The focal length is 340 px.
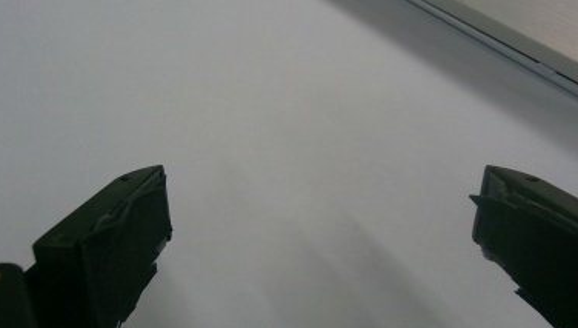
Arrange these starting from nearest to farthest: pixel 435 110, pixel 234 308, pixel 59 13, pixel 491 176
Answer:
1. pixel 491 176
2. pixel 234 308
3. pixel 435 110
4. pixel 59 13

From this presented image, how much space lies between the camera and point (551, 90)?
180 millimetres

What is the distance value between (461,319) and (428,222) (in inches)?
1.50

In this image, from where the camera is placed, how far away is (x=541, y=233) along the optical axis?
70 mm

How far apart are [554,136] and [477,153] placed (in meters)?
0.042

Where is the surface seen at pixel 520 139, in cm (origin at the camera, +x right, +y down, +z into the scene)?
(11.5, -1.2, 16.4)

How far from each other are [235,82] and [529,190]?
0.495 feet

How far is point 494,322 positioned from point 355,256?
0.177 ft

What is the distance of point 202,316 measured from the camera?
124mm

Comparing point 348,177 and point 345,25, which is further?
point 345,25

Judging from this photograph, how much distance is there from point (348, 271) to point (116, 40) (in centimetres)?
19.5

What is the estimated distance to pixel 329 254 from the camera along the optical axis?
136mm

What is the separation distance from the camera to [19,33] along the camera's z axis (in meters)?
0.214

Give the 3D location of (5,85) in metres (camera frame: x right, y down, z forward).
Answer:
(-0.161, -0.045, 0.189)

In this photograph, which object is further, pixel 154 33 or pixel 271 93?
pixel 154 33

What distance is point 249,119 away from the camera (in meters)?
0.174

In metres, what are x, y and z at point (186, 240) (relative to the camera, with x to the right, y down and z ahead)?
(-0.043, 0.032, 0.140)

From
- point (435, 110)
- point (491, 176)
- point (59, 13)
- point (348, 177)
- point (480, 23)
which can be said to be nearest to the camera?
point (491, 176)

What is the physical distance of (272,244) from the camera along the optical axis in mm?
139

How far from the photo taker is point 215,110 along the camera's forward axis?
177 mm

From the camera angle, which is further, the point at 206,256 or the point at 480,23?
the point at 480,23

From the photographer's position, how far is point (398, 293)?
0.127 m

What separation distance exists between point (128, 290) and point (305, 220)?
3.30 inches
